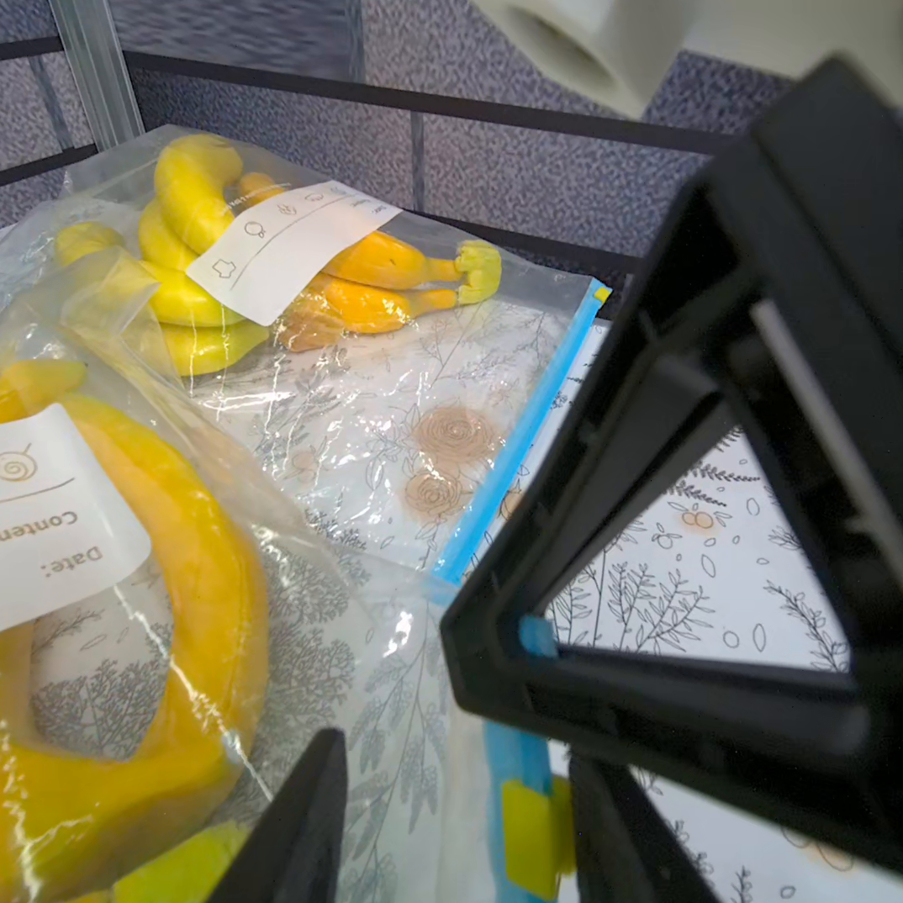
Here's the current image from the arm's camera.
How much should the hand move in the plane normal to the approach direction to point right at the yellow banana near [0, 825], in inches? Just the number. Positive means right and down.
[-3.9, 1.6]
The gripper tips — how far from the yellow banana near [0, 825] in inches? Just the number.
4.2
